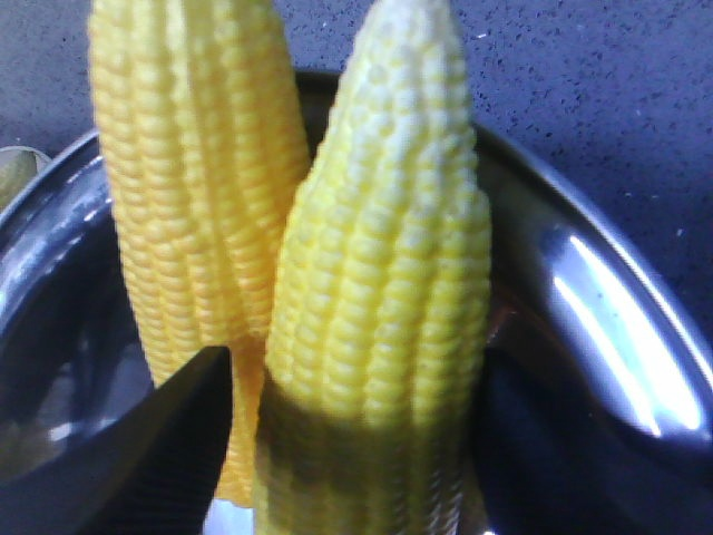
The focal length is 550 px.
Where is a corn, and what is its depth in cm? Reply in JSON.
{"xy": [377, 329], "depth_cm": 10.3}
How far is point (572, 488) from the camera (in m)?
0.071
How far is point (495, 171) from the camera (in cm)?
11.3
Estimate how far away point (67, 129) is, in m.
0.429
